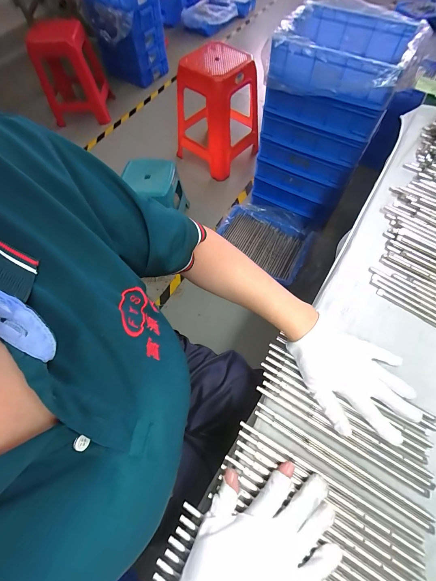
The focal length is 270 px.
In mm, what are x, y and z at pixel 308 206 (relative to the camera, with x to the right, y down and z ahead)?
(425, -392, 1251)

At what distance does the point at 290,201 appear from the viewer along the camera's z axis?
4.244 ft

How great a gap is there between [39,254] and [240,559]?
1.019 ft

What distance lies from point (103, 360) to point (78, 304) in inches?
1.77

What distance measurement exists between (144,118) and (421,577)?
8.009 ft

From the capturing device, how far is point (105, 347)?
0.201m

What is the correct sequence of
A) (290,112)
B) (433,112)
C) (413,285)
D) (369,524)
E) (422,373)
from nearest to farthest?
1. (369,524)
2. (422,373)
3. (413,285)
4. (433,112)
5. (290,112)

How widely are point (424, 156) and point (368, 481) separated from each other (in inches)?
22.64

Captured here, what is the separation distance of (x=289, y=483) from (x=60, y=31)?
7.651 ft

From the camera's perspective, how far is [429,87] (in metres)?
0.636

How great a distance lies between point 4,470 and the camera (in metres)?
0.129

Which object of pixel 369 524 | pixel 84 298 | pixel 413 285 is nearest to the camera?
pixel 84 298

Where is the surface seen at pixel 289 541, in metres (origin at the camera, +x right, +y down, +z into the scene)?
(0.070, 0.246, 0.262)

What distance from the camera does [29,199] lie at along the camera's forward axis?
17.9cm

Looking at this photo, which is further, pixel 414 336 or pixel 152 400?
pixel 414 336

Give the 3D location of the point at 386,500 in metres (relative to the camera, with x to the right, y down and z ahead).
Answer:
(0.184, 0.229, 0.292)

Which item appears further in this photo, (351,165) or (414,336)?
(351,165)

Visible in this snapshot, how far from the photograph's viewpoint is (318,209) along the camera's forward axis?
1.226 meters

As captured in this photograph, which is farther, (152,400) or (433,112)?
(433,112)

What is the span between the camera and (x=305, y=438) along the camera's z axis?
31.7 cm

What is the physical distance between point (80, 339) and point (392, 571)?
37.3 cm

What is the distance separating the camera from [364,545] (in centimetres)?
27.3

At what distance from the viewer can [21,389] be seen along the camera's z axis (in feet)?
0.497
